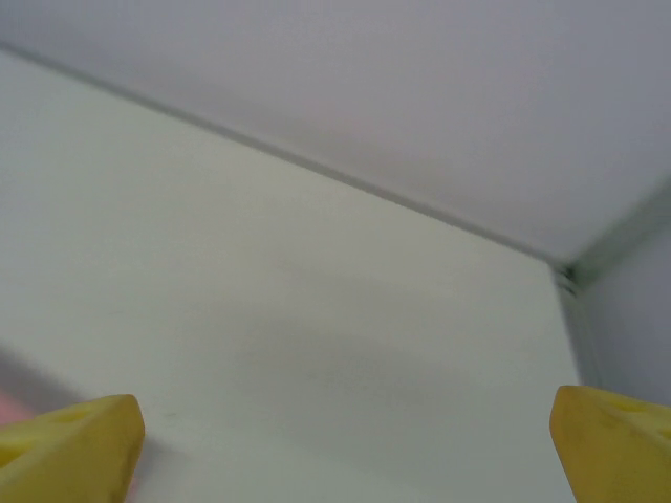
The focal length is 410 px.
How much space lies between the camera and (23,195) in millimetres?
357

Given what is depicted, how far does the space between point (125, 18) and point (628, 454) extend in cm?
55.5

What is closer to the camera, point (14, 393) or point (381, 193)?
point (14, 393)

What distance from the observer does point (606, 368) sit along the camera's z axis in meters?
0.481

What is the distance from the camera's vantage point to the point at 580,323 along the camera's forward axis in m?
0.511

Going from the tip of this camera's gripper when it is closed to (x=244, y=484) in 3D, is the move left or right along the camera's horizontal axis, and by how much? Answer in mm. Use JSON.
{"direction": "left", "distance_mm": 64}

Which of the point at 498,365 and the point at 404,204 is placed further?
the point at 404,204

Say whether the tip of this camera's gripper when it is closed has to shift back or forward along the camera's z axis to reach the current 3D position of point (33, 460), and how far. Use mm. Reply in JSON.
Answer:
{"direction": "back", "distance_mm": 28}

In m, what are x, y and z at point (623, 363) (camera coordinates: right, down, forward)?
(0.328, 0.129, 0.467)

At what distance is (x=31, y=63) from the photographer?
47.3 cm

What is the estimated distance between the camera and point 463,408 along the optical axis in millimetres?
371

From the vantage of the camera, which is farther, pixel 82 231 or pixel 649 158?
pixel 649 158

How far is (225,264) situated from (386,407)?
193 mm

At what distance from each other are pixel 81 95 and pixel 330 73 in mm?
286

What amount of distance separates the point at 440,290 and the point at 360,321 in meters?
0.115

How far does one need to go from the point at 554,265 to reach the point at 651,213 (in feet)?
0.426

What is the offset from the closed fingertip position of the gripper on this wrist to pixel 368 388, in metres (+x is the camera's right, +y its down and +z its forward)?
(0.025, 0.082, 0.259)

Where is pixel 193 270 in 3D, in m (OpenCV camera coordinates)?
(-0.130, 0.018, 0.368)

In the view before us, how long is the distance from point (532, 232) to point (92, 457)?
0.559 m

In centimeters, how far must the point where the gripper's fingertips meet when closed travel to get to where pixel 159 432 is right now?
23.9

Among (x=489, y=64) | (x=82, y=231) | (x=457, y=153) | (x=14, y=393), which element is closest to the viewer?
(x=14, y=393)

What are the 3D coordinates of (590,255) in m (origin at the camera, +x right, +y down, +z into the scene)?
(0.337, 0.005, 0.541)

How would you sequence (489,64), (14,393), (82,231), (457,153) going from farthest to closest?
1. (457,153)
2. (489,64)
3. (82,231)
4. (14,393)

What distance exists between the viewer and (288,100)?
47.9cm

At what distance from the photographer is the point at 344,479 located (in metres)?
0.299

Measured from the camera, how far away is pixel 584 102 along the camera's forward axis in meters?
0.417

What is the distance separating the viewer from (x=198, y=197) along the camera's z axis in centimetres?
42.5
